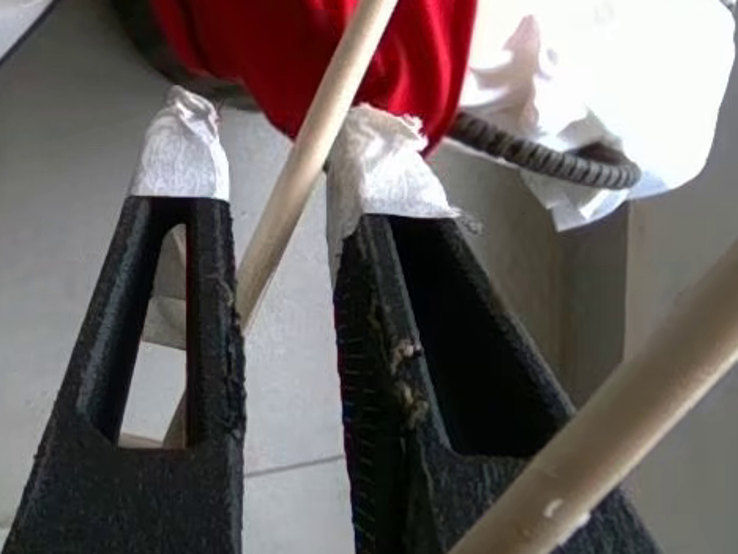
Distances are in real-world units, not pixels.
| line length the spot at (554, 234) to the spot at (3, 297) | 549 millimeters |
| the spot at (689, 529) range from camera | 969 millimeters |
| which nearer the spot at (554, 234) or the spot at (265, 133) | the spot at (265, 133) |
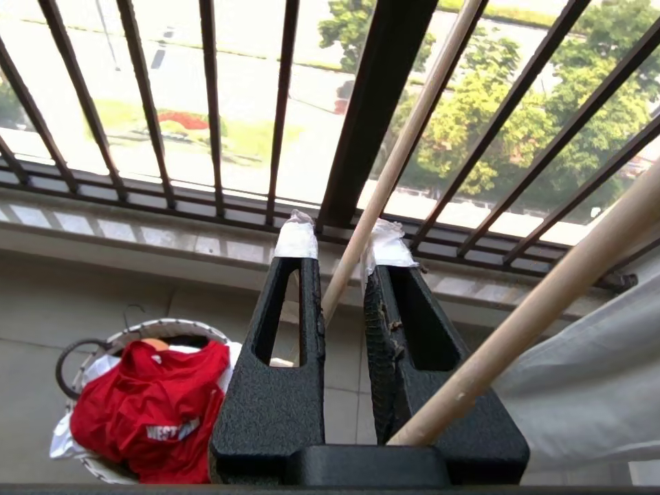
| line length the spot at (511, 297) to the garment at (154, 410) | 893 millimeters |
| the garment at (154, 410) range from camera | 827 millimeters |
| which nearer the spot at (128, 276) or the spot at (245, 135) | the spot at (245, 135) |
